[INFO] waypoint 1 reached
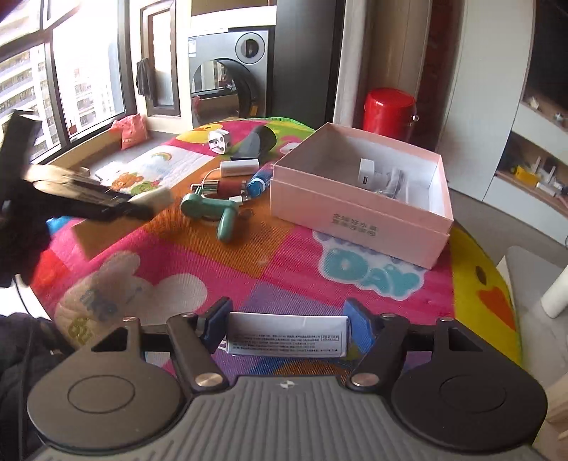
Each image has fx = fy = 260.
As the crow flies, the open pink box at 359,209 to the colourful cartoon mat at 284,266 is 10 centimetres.
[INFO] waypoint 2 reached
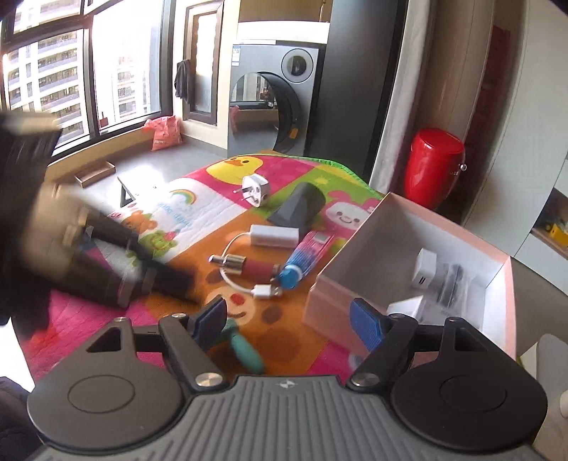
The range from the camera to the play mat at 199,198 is 39 centimetres.
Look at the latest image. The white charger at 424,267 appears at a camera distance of 28 centimetres.
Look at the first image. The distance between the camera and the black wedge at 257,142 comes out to 43 centimetres.
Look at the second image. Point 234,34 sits 124 centimetres from the camera.
